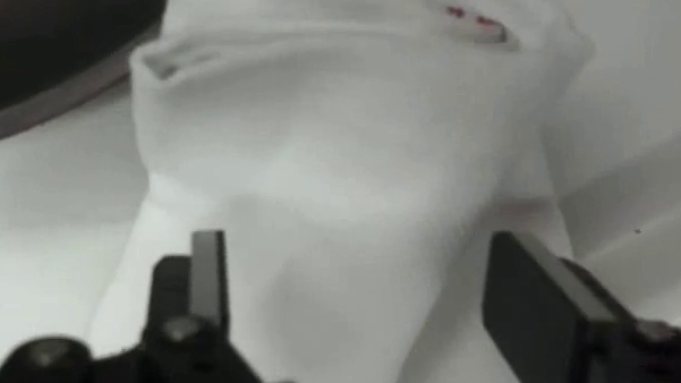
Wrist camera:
How far does the surface at (365,343) sit from the surface at (199,137), in centimetres? 5.7 cm
Please tell me whether the surface at (652,108) or the surface at (266,215) is farther from the camera. the surface at (652,108)
In the actual world, the surface at (235,255) is how far from the surface at (652,108), in centimetres? 13.0 cm
Is the surface at (517,320) more distant from the camera than 8.9 cm? yes
what's the real distance the surface at (517,320) to the surface at (266,215)
(in centimetres) 5.4 cm
Let me know the depth of the surface at (365,343). (in centimetres) 18.3 cm
